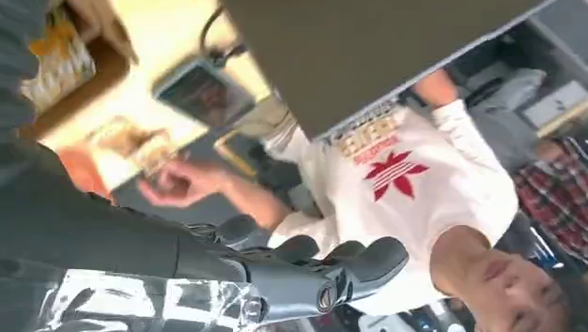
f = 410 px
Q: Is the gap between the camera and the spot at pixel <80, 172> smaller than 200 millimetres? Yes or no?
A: No.
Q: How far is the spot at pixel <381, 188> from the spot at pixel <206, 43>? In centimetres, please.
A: Going straight from the spot at pixel <381, 188> to the spot at pixel <206, 43> covers 50.0 centimetres.
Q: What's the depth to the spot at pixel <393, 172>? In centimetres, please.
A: Measured from the camera, the spot at pixel <393, 172> is 84.4 centimetres away.
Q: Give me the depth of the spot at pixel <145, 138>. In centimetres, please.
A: The camera sees the spot at pixel <145, 138> at a depth of 56.6 centimetres.
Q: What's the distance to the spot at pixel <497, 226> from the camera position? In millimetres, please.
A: The z-distance from the camera to the spot at pixel <497, 226> is 759 millimetres.
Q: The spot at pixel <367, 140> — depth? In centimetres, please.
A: The camera is separated from the spot at pixel <367, 140> by 89.7 centimetres.
